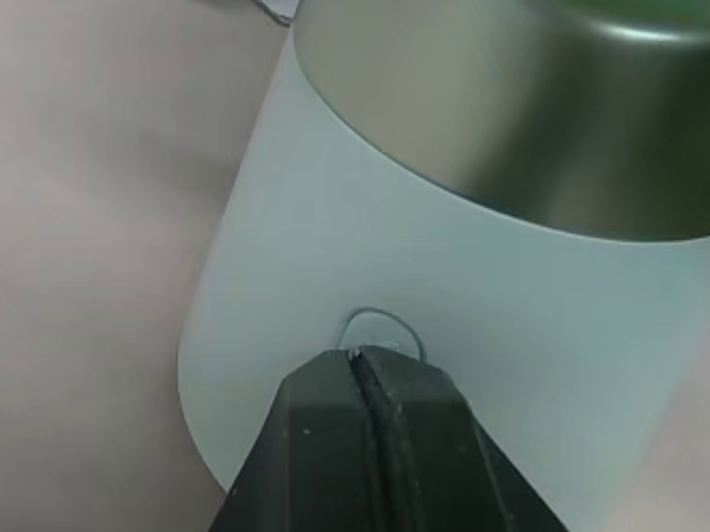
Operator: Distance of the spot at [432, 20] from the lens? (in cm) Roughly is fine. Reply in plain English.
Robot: The spot at [432, 20] has a depth from the camera of 9 cm.
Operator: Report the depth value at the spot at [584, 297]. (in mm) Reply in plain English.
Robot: The estimated depth of the spot at [584, 297] from the camera is 99 mm.
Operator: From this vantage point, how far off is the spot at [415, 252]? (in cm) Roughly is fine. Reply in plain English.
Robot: Seen from the camera, the spot at [415, 252] lies at a depth of 10 cm.
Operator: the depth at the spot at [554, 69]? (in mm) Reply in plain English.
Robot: The range from the camera to the spot at [554, 69] is 86 mm.
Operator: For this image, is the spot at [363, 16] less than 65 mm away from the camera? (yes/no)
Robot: No
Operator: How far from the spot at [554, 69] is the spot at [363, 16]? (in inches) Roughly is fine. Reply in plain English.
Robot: The Euclidean distance from the spot at [363, 16] to the spot at [554, 69] measures 1 in.
